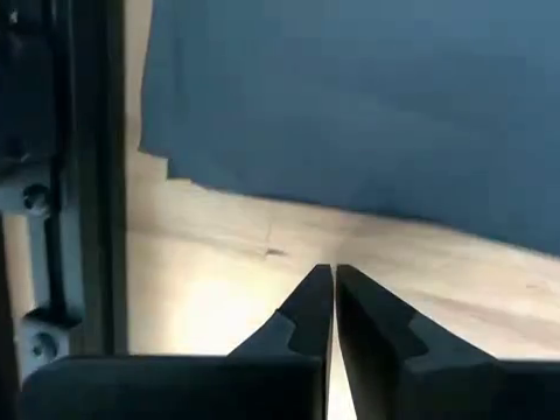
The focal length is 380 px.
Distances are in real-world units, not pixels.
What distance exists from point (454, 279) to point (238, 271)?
67 millimetres

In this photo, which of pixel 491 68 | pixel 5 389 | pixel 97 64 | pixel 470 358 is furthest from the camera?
pixel 5 389

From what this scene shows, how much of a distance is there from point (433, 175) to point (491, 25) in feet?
0.12

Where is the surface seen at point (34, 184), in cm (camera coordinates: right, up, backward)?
(-6.5, 0.7, -10.0)

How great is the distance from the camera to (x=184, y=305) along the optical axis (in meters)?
0.14

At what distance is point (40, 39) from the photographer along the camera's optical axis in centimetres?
9.7

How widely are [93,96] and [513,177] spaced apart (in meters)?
0.12

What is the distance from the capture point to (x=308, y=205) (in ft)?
0.37

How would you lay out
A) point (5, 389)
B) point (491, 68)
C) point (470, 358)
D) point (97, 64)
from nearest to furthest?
point (470, 358) → point (491, 68) → point (97, 64) → point (5, 389)

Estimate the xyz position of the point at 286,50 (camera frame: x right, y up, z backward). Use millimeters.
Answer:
(2, 44, -104)

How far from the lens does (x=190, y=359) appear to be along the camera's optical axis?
3.5cm

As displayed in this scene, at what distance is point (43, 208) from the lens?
0.344 ft

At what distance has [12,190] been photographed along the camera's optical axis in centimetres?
8.9

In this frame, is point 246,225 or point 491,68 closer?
point 491,68

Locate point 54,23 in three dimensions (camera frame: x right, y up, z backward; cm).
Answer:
(-6.1, 5.0, -10.2)

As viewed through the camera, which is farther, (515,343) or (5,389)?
(5,389)

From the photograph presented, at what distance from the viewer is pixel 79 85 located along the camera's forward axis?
0.352 feet

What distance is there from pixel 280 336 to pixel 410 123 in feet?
0.22

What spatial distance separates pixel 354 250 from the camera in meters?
0.11

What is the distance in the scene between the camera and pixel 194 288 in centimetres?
13.3

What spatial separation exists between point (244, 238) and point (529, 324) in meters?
0.09

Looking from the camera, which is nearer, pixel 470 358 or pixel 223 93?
pixel 470 358
